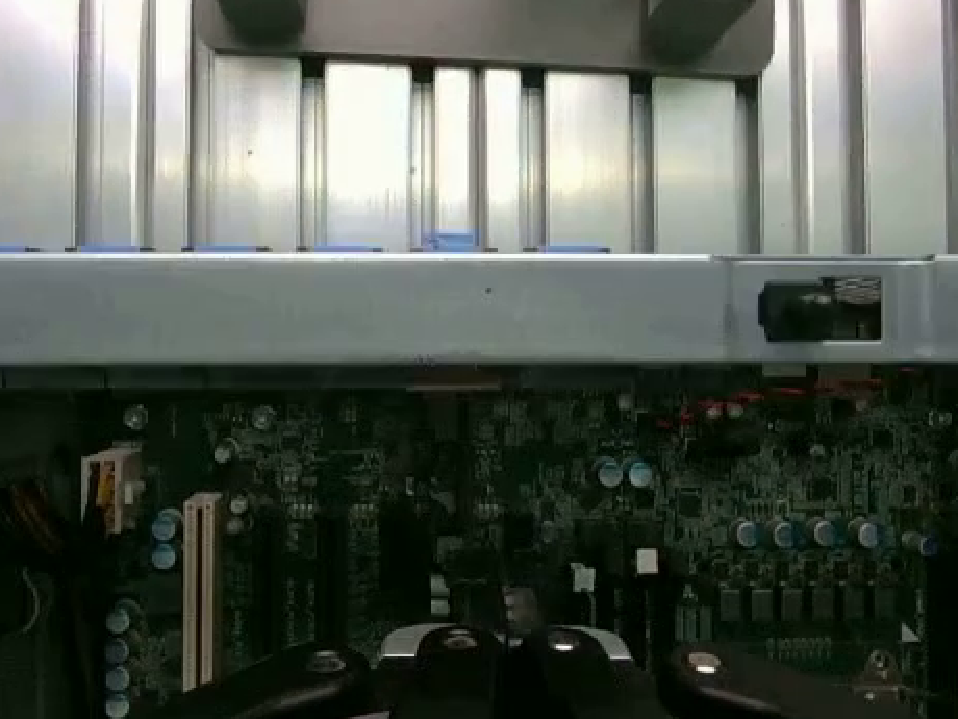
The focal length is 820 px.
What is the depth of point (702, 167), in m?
0.299
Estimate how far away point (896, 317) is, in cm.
12.7
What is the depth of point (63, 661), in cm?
25.3
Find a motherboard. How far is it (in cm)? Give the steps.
Pixel: (761, 509)
Edges: (109, 558), (941, 516)
Apparent size = √((941 - 109)² + (558 - 516)²) = 833 px
Physical size ≈ 27.9 cm
Depth = focal length × physical size / apparent size = 820 × 27.9 / 833 = 27.5 cm
